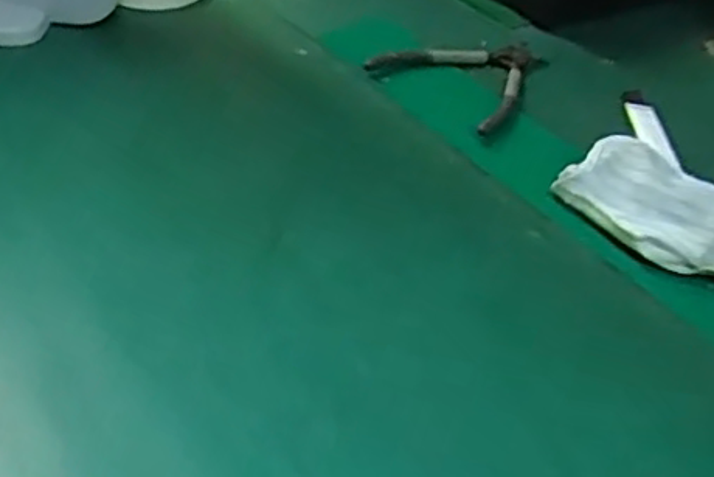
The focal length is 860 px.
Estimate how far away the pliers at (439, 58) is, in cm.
64.6
